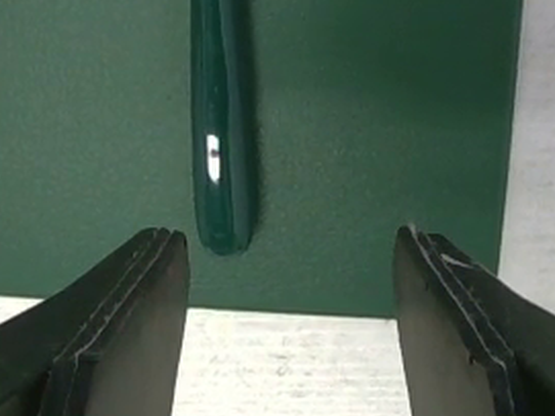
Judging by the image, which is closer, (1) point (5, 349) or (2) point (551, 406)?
(2) point (551, 406)

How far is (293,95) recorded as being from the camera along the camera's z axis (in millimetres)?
203

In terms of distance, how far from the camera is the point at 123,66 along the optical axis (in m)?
0.206

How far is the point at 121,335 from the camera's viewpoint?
10.1 centimetres

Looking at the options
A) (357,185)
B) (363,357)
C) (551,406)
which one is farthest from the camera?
(363,357)

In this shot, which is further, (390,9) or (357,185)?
(357,185)

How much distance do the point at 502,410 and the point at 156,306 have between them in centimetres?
6.0

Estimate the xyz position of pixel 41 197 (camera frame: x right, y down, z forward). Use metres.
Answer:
(-0.065, -0.003, 0.225)

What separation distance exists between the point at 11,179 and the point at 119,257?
11.2cm

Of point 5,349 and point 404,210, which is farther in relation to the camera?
point 404,210

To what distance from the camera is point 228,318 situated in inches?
9.20

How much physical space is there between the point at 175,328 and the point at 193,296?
86 mm

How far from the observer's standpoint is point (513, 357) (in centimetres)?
8.6

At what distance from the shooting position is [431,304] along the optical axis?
11.6cm

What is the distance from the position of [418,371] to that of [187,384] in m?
0.129

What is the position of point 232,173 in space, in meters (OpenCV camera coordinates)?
(-0.011, -0.009, 0.208)

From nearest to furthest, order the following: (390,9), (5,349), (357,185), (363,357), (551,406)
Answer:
(551,406), (5,349), (390,9), (357,185), (363,357)

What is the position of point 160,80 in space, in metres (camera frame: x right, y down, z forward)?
(-0.030, -0.033, 0.206)

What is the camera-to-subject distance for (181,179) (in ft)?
0.713

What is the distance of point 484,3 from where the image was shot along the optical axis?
18.8cm

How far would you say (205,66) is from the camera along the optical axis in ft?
0.644

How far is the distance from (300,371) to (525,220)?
7.8 centimetres
